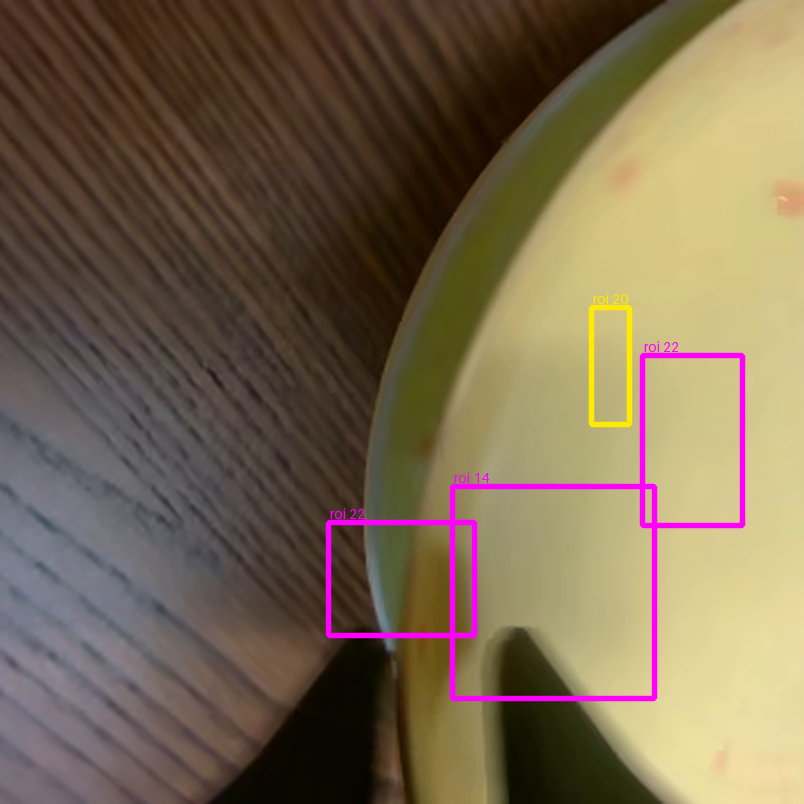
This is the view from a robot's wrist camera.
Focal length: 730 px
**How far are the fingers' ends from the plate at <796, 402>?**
89 millimetres from the fingertips.

